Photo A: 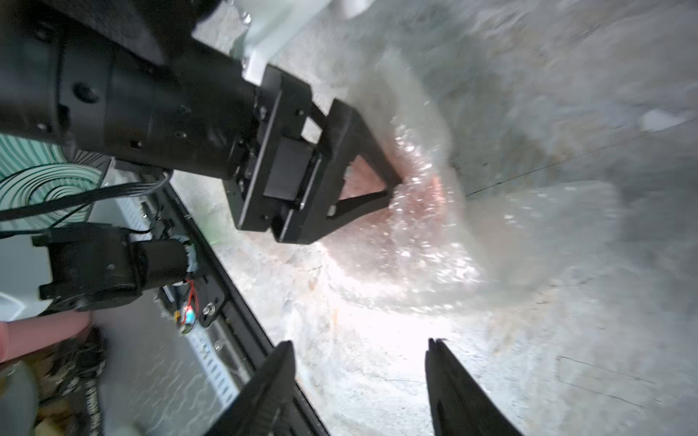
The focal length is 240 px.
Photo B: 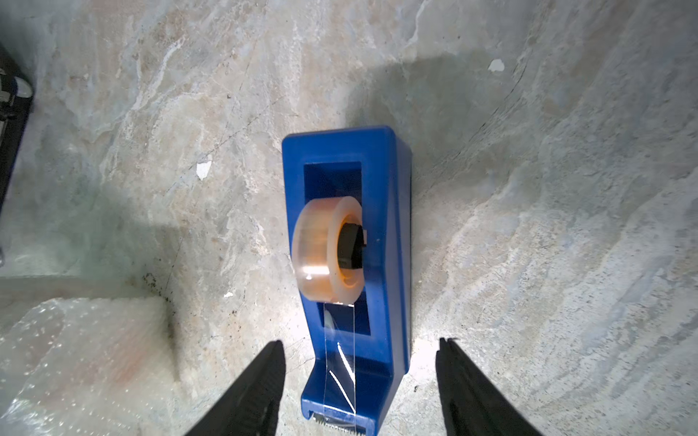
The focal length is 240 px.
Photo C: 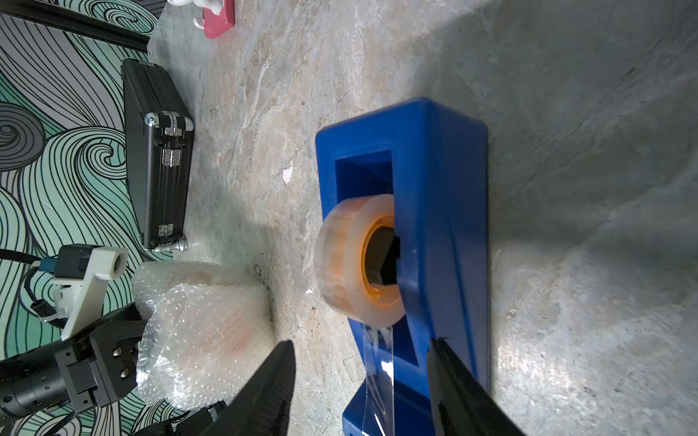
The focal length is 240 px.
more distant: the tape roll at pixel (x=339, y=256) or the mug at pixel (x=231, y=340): mug
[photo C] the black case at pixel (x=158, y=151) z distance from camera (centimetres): 39.9
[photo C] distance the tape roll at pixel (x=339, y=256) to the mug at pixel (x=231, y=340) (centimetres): 21.9
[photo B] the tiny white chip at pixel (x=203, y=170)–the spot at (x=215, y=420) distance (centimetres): 21.6
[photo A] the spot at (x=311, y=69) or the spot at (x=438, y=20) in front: spot at (x=438, y=20)
